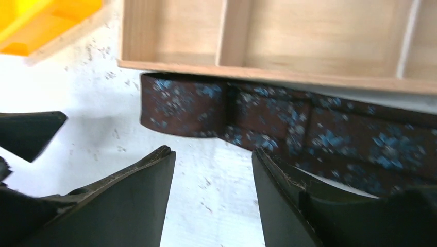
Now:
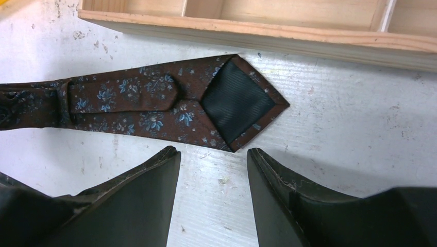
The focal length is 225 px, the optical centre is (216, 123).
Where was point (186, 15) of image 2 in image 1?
[220, 64]
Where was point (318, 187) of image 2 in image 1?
on the gripper
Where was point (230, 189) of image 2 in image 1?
hidden
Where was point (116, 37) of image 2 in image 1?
hidden
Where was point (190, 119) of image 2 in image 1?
hidden
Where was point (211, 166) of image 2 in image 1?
[246, 189]
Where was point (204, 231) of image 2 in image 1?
out of view
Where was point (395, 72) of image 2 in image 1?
[410, 99]
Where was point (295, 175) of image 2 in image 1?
on the gripper
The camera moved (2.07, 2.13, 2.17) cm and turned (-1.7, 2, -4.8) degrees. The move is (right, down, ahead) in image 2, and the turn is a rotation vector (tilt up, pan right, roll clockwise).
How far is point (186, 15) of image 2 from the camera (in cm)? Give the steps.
Same point in image 1: (220, 64)
Lens distortion: small
Corrected for the turn = (220, 64) rotated by (1.7, -2, 4.8) degrees = (217, 57)
Disparity in y = 57 − 15 = 42 px
Pixels from centre = 57 − 123 = -66 px
Depth = (focal length × move down − pixels from centre × move ahead) ÷ disparity = (225 × 2.13 − (-66) × 2.17) ÷ 42 = (479.25 − (-143.22)) ÷ 42 = 622.47 ÷ 42 = 14.8 cm
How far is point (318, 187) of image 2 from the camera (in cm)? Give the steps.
Same point in image 1: it moves with the camera, so can't triangulate
Estimated depth ≈ 8.0 cm
